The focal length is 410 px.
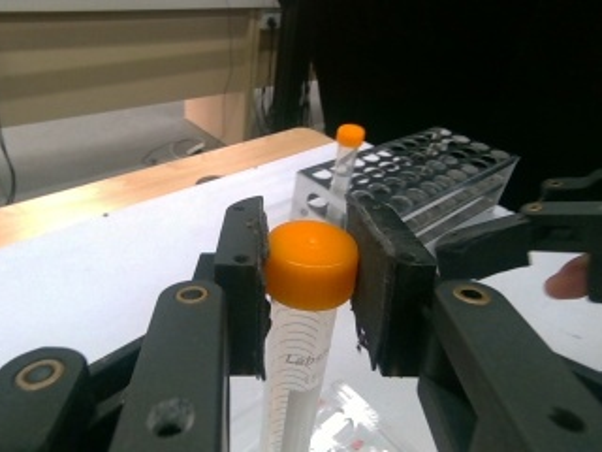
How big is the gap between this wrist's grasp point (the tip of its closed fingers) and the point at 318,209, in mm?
270

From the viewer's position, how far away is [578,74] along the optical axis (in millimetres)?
924

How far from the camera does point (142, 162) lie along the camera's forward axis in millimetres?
1886

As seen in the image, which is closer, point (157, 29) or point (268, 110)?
point (157, 29)

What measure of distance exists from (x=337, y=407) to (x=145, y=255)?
23.9 centimetres

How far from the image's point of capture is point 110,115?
89.97 inches

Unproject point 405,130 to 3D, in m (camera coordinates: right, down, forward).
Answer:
(0.325, -0.300, 1.323)

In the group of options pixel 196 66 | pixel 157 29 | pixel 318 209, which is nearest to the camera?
pixel 318 209

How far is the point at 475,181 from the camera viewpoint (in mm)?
418

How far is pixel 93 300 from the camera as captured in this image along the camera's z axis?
12.24 inches

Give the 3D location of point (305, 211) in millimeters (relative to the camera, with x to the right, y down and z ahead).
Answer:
(3, -13, 387)

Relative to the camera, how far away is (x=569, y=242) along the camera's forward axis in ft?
0.576

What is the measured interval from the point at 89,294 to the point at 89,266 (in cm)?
3.5

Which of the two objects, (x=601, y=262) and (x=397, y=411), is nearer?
(x=601, y=262)

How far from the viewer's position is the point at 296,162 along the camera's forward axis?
1.832 ft

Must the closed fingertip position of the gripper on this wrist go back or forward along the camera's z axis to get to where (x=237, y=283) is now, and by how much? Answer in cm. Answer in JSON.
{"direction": "back", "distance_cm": 3.7}

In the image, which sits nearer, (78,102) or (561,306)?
(561,306)

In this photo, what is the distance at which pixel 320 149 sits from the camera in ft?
1.993

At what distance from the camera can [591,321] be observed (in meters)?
0.378

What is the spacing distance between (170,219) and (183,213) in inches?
0.66

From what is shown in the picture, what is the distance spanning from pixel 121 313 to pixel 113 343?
29 mm

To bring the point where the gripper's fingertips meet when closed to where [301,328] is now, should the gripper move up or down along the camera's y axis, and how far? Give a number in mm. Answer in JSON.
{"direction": "down", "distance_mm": 24}

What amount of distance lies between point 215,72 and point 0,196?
98.2 centimetres

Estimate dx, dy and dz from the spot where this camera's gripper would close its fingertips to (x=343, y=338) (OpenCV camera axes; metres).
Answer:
(0.033, 0.085, 0.209)

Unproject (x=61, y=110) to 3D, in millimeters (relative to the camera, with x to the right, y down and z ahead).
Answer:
(-843, -408, 1358)

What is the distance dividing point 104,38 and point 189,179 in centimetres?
114.0

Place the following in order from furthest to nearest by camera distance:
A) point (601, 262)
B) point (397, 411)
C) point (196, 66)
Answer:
point (196, 66) > point (397, 411) > point (601, 262)
